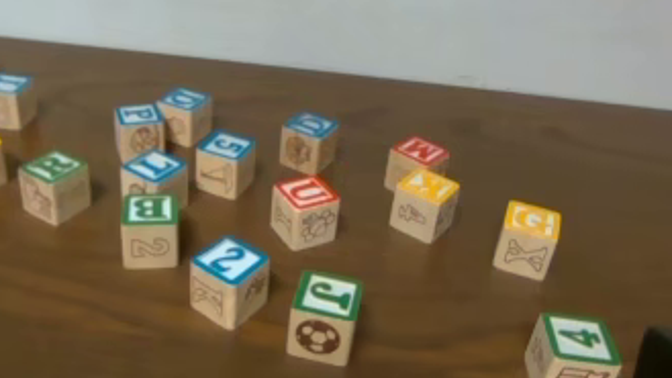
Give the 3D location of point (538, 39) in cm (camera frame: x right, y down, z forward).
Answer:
(17.7, -13.2, 59.9)

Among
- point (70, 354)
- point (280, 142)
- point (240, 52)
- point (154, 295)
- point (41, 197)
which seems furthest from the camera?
point (240, 52)

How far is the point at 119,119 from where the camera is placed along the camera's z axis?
439 mm

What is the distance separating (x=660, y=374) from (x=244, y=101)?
483 mm

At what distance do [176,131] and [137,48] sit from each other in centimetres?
18.5

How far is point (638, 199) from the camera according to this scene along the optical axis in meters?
0.491

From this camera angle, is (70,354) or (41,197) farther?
(41,197)

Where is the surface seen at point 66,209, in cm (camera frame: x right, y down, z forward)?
(-16.1, 1.2, 38.4)

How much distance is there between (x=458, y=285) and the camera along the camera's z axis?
38.6 centimetres

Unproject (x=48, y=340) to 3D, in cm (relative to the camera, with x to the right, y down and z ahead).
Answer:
(-13.9, 7.3, 31.1)

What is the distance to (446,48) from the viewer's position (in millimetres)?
605

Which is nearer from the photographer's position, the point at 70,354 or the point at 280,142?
the point at 70,354

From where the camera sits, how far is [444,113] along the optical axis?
0.573 metres

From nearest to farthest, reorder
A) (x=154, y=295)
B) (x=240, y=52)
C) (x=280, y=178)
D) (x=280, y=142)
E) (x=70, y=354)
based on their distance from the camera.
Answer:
(x=70, y=354)
(x=154, y=295)
(x=280, y=178)
(x=280, y=142)
(x=240, y=52)

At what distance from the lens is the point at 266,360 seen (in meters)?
0.321

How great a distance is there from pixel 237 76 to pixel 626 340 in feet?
1.239

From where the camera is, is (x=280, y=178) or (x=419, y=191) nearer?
(x=419, y=191)

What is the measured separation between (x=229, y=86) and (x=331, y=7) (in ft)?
0.382

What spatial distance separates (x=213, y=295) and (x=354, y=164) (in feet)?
0.616

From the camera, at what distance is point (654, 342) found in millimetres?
94

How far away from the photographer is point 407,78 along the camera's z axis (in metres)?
0.622

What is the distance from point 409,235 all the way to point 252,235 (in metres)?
0.097

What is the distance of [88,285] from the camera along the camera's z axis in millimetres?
347
